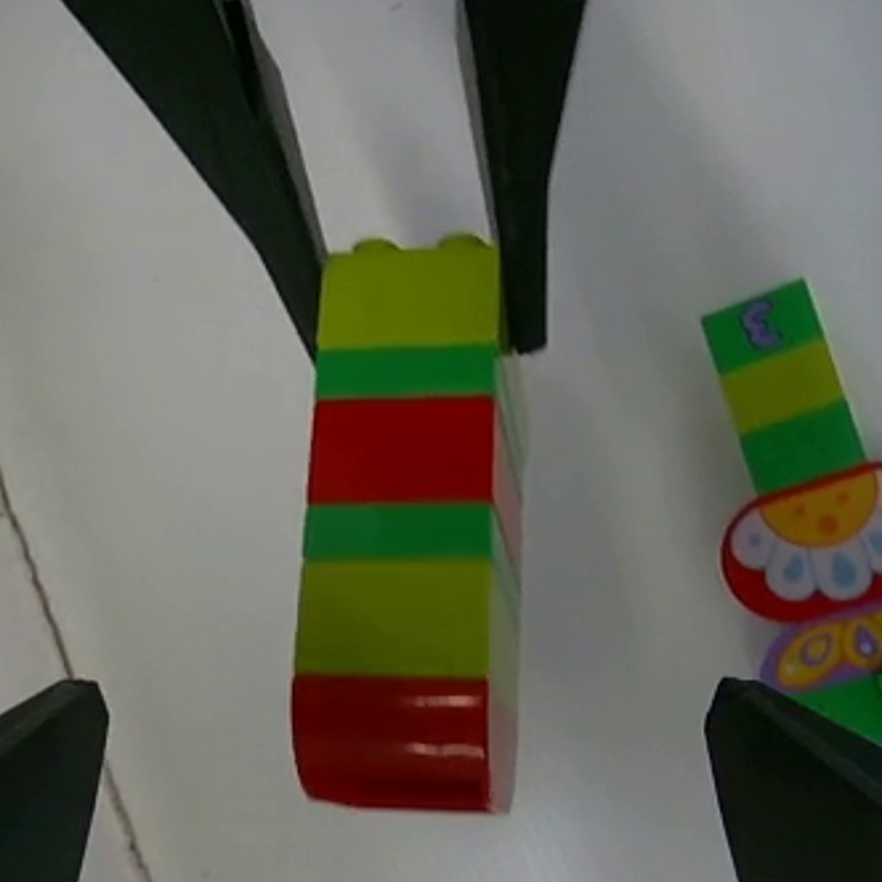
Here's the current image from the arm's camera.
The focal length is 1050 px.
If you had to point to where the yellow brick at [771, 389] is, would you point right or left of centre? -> Right
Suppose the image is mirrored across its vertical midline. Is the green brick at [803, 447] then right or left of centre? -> Left
